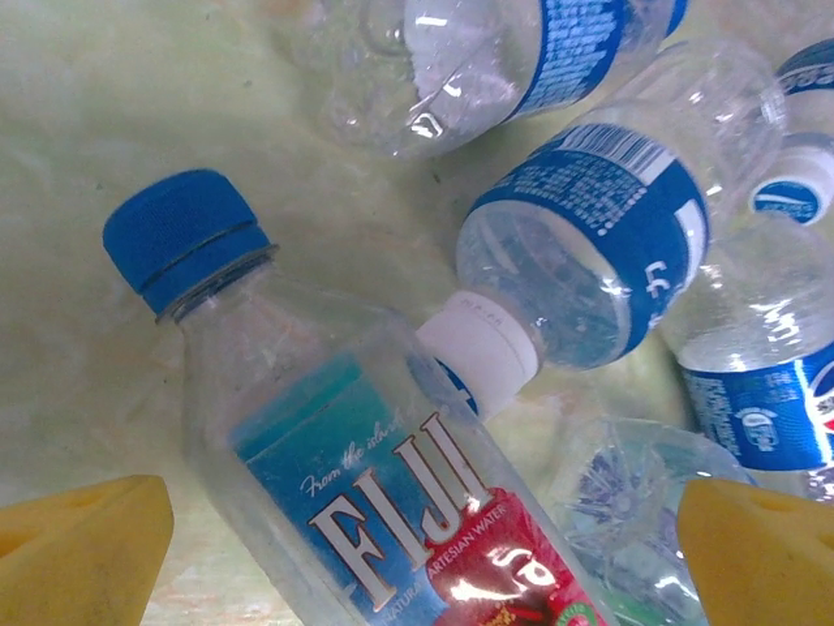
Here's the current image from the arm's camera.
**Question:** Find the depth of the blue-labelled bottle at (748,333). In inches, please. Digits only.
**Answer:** 7.4

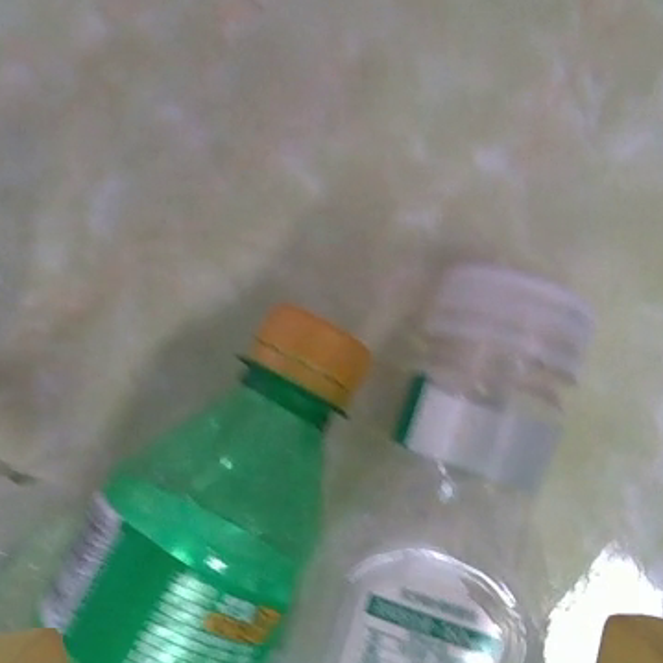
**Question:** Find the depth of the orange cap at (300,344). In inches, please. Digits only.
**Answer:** 7.0

